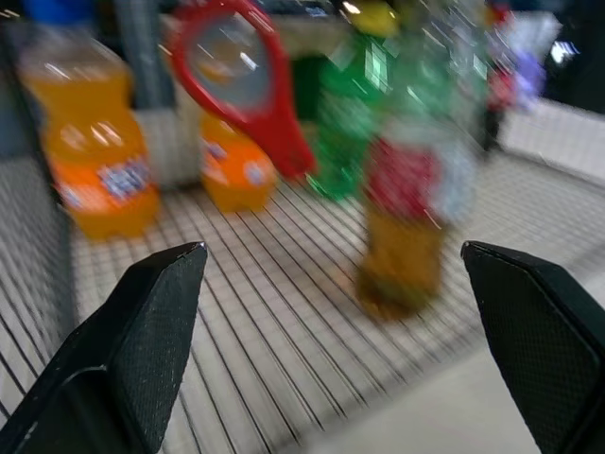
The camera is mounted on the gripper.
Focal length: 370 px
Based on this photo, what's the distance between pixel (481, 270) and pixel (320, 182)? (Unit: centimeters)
26.8 cm
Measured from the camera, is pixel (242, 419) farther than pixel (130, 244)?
no
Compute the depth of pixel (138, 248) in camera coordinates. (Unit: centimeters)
27.9 cm
